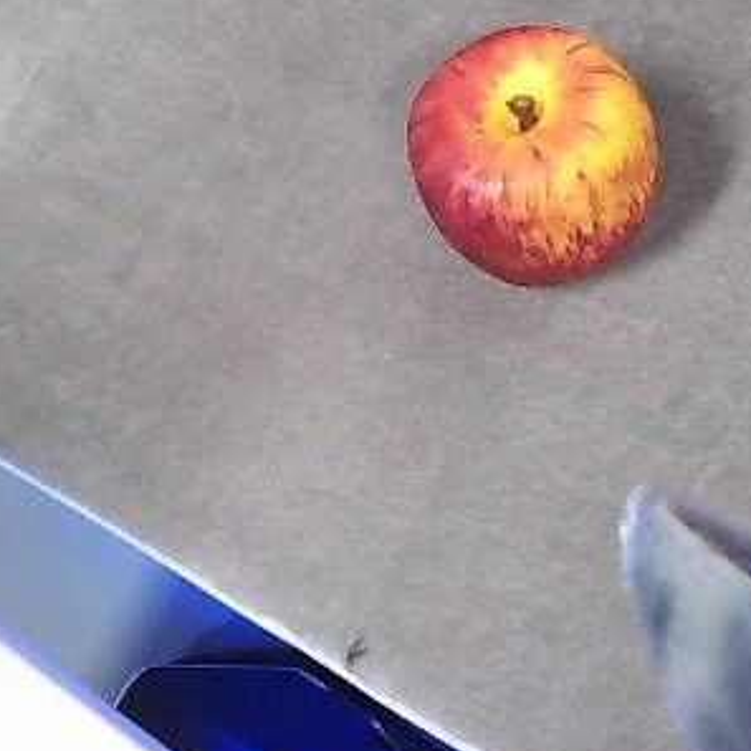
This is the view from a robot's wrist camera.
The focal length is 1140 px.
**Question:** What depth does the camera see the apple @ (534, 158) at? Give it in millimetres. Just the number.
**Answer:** 313

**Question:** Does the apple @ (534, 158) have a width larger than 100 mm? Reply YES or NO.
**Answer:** NO

